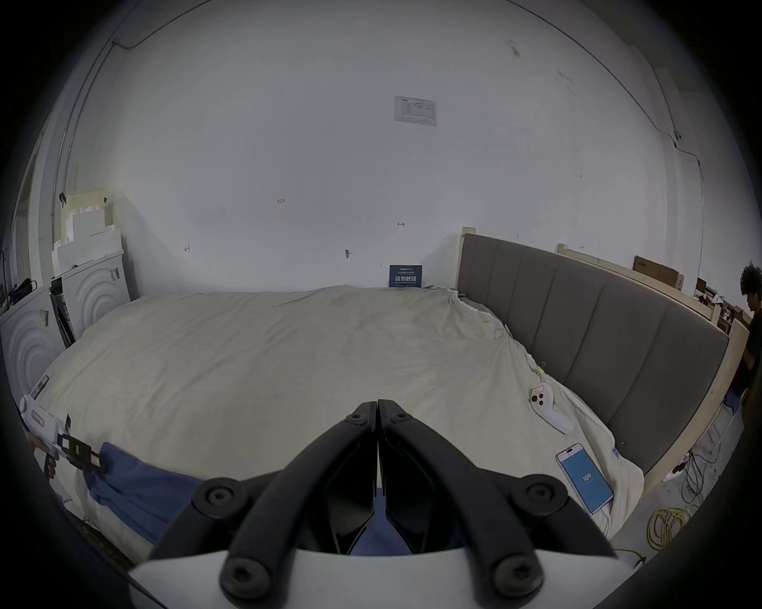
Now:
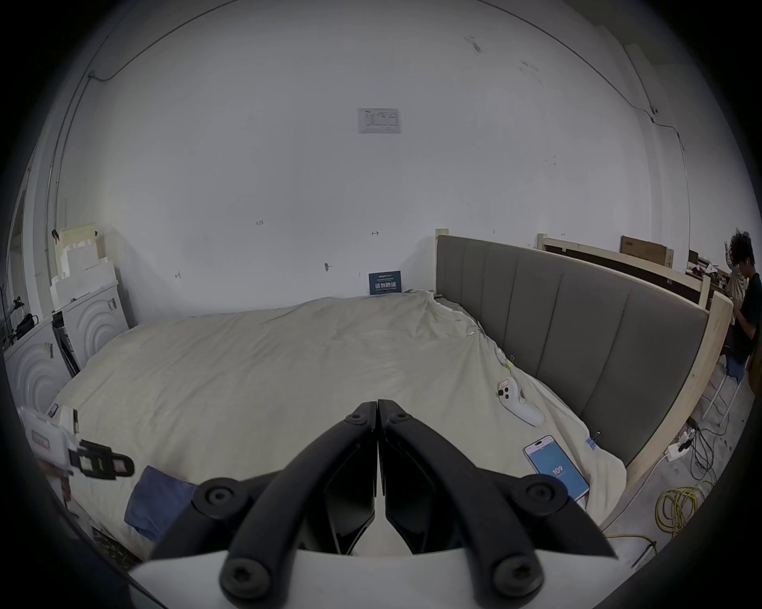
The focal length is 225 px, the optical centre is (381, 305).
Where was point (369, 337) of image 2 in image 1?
[394, 330]
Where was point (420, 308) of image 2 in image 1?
[445, 305]
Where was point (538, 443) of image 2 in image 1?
[569, 450]
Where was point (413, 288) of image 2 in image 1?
[434, 284]
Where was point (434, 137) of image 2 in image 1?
[469, 135]
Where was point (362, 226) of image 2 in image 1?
[389, 216]
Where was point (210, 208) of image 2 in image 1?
[229, 182]
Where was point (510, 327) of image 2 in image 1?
[542, 334]
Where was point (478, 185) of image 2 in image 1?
[507, 188]
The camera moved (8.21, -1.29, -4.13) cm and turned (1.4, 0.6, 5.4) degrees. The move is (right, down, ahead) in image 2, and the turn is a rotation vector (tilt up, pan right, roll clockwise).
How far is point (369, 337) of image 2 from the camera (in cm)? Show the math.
In image 1: (394, 330)
Lens distortion: small
Corrected for the turn = (394, 330) rotated by (-1.4, -0.6, -5.4) degrees = (394, 334)
Disparity in x = 394 - 369 = 25 px
Pixels from centre = 394 - 381 = 13 px
Depth = (focal length * move right - pixels from centre * move ahead) / disparity = (225 * 8.21 - 13 * (-4.13)) / 25 = (1847.25 - (-53.69)) / 25 = 1900.94 / 25 = 76.0 cm
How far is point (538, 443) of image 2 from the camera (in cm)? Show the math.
In image 1: (569, 450)
Lens distortion: too large to triangulate
Estimated depth: about 30.7 cm
